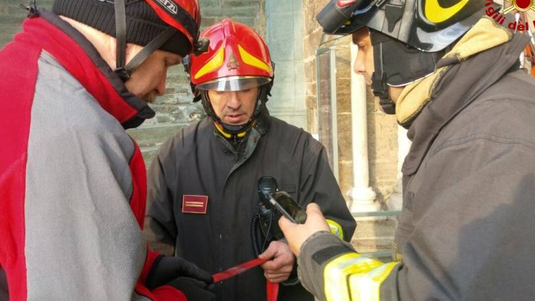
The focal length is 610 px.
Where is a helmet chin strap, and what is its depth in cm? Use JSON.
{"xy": [122, 40], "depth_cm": 99.6}
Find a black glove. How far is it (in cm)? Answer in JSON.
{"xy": [174, 271], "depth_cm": 121.9}
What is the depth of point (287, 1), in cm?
410.9
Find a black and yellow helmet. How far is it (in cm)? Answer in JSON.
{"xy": [406, 4], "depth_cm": 109.3}
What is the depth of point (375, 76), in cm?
113.2
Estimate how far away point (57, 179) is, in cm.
80.1
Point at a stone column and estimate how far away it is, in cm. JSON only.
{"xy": [360, 143], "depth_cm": 282.7}
